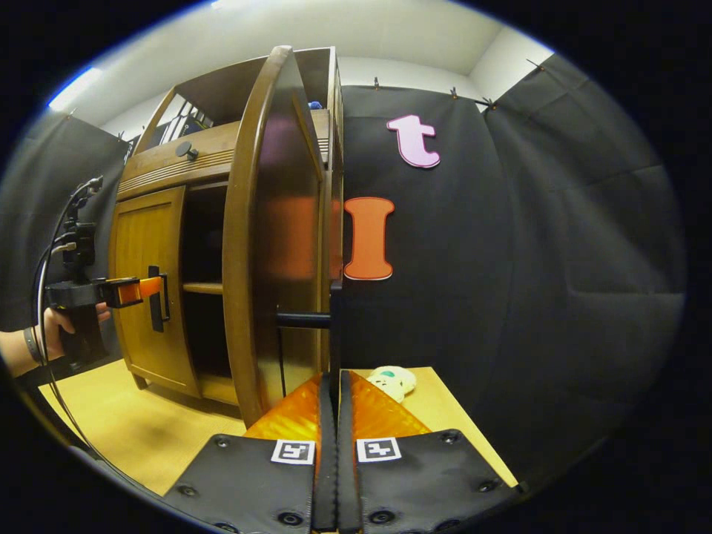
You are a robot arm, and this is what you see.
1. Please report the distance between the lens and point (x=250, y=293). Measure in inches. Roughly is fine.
Approximately 4 in.
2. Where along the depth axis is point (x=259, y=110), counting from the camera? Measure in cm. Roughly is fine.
Roughly 9 cm from the viewpoint.
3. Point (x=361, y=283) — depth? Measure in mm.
528 mm or so.
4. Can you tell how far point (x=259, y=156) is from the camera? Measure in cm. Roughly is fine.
10 cm, roughly.
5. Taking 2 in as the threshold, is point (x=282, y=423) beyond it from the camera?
yes
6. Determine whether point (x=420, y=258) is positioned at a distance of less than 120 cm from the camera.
yes
